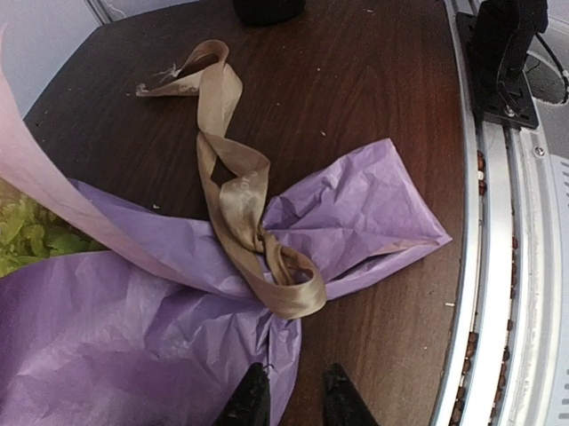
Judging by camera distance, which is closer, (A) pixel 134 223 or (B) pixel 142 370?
(B) pixel 142 370

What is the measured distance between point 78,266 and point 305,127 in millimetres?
203

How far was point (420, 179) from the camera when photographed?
0.701 ft

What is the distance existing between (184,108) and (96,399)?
278 mm

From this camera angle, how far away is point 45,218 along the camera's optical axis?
5.15 inches

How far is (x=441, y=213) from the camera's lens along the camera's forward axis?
20.1 centimetres

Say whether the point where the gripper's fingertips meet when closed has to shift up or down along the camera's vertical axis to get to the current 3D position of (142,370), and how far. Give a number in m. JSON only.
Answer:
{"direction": "down", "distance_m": 0.020}

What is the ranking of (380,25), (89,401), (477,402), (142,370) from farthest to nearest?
(380,25) > (477,402) > (142,370) > (89,401)

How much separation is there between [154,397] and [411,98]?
0.295m

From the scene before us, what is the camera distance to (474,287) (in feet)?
0.577

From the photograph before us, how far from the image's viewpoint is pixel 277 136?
250mm

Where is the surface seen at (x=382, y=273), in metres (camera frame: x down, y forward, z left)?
(0.029, 0.159, -0.050)

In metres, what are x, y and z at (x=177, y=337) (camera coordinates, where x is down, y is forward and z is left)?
(0.061, 0.142, 0.061)

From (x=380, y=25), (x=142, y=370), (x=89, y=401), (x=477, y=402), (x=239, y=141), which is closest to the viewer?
(x=89, y=401)

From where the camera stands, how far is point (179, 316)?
0.145m

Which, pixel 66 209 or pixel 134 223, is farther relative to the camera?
pixel 134 223

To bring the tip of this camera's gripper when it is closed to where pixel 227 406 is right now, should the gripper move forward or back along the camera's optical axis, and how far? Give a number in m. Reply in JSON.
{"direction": "back", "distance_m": 0.028}

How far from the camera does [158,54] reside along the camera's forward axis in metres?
0.353

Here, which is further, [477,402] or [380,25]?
[380,25]

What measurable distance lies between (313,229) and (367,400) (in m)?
0.114

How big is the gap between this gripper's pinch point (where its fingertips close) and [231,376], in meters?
0.058

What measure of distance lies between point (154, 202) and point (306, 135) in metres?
0.145

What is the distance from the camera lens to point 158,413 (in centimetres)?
10.6

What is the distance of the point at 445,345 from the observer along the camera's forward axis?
165 millimetres

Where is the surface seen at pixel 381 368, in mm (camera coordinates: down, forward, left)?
(92, 167, -57)

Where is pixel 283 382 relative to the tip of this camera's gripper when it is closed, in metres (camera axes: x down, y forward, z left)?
(0.036, 0.056, 0.006)

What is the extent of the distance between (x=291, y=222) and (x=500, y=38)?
261 mm
